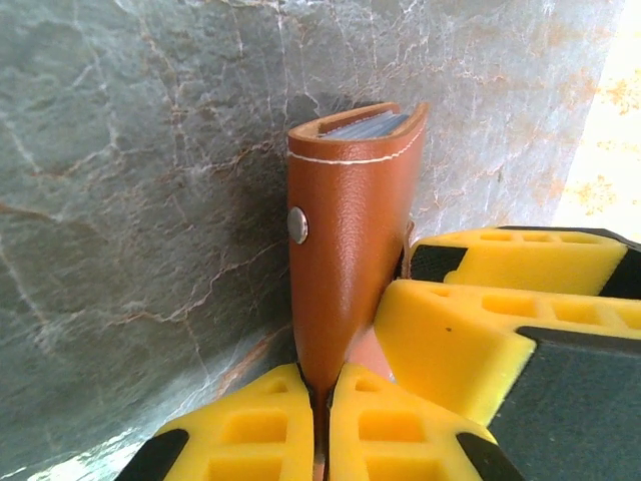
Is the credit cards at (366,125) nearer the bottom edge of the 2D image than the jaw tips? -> No.
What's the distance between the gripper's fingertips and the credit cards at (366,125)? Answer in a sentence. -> The separation between the fingertips and the credit cards at (366,125) measures 2.5 inches.
